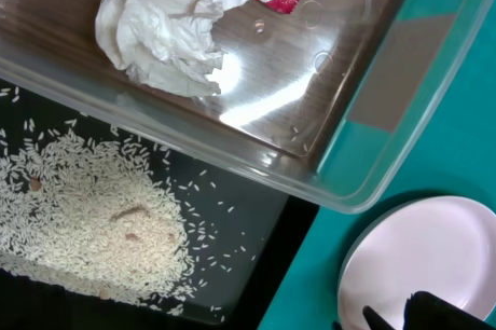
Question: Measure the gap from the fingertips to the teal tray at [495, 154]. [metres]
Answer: 0.358 m

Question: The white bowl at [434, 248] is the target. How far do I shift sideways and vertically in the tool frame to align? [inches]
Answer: Right 7.8 in, down 5.7 in

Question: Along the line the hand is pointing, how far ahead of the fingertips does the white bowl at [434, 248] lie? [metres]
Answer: 0.219 m

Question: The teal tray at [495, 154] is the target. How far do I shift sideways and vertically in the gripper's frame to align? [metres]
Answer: Right 0.252 m, down 0.055 m

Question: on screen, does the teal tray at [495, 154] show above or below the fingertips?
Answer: Above

